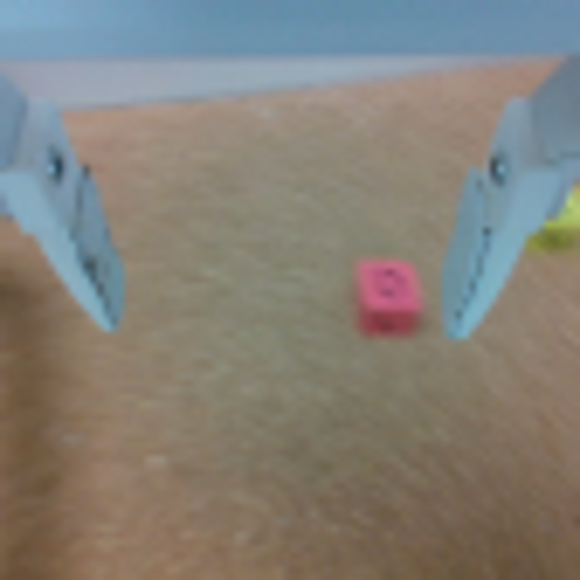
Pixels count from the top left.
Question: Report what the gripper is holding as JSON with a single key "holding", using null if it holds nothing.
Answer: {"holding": null}

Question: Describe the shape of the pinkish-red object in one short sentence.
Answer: It is shaped like a small cube.

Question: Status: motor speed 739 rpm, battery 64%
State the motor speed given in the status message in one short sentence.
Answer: The motor speed is 739 rpm.

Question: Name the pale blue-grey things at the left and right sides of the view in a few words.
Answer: The gripper's two fingers

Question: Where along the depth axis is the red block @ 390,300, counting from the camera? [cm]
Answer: 45.8 cm.

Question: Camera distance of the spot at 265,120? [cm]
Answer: 55.8 cm.

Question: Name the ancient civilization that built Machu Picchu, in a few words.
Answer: The Inca civilization

